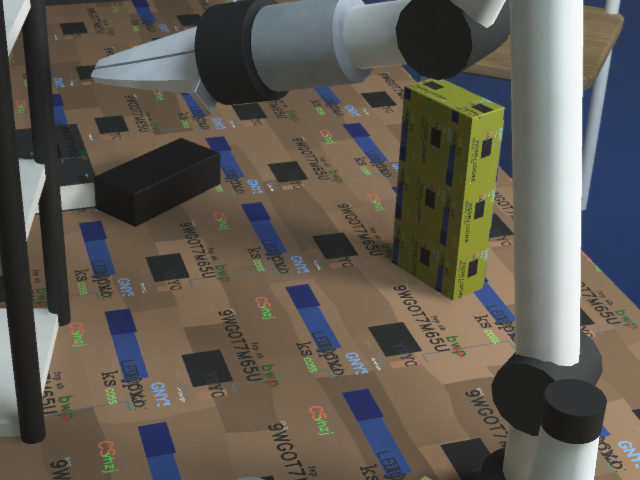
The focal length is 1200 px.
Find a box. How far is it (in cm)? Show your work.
Location: (446, 185)
Edge pixels: (439, 292), (455, 85)
Size in the image = √((455 − 439)² + (292 − 85)²) = 208 px
Real size ≈ 18.9 cm
Distance = focal length × real size ÷ size in the image = 1200 × 18.9 ÷ 208 = 109.0 cm
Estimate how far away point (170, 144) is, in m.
1.268
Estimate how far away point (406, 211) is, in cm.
110.4
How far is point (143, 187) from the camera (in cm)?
118.1
